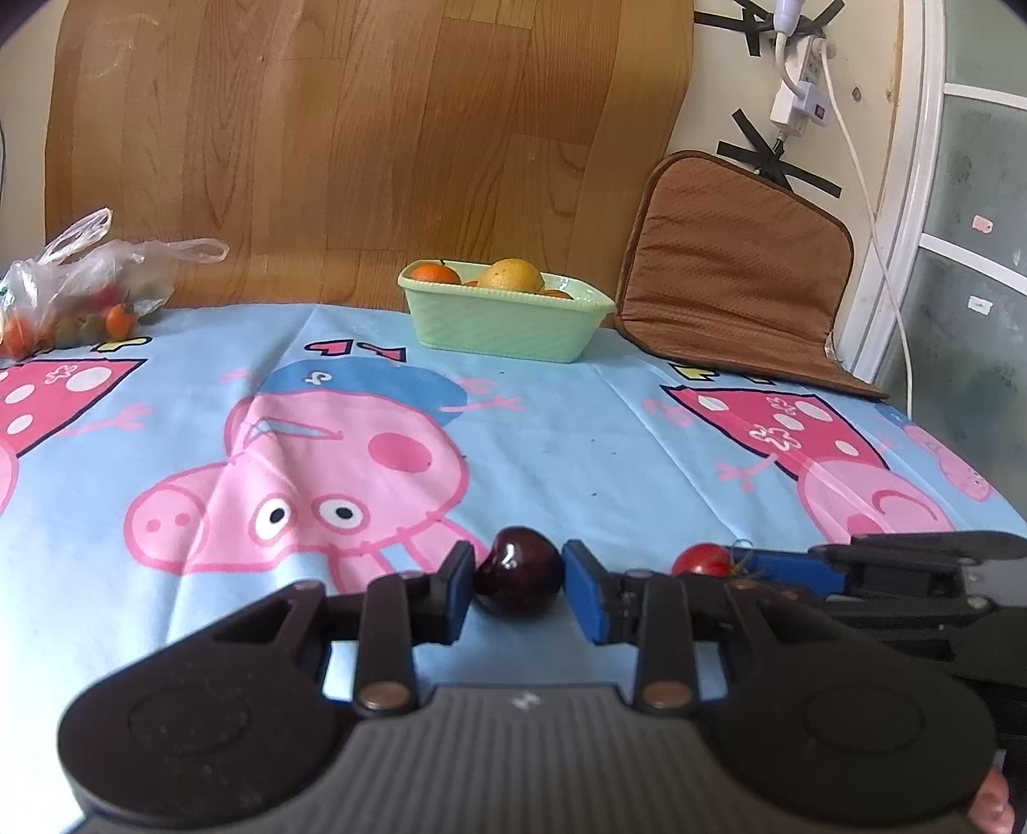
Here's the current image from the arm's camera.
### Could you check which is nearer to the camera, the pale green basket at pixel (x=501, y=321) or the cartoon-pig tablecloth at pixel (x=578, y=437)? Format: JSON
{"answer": "cartoon-pig tablecloth"}

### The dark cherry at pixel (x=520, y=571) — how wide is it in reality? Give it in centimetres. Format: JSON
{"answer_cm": 2.5}

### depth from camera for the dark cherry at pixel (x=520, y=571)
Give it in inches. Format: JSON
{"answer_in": 5.6}

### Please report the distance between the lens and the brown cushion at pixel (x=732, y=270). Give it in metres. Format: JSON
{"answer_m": 0.536}

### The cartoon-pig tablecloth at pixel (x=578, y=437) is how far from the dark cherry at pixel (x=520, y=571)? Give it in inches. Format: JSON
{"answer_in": 5.4}

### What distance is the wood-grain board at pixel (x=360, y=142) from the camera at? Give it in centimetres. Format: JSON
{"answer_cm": 38.7}

